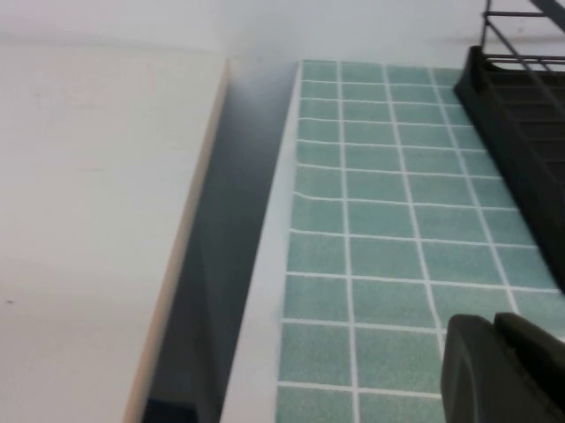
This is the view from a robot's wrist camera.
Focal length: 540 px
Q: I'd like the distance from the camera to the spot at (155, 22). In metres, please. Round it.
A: Roughly 0.63m.
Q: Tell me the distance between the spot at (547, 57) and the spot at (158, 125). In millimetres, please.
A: Roughly 415mm in a straight line.
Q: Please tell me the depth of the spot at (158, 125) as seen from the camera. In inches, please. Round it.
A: The spot at (158, 125) sits about 20in away.
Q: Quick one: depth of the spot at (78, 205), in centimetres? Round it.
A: The camera is 41cm from the spot at (78, 205).
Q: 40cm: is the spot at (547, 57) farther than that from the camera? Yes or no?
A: Yes
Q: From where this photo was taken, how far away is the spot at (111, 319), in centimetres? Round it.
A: Around 33cm.
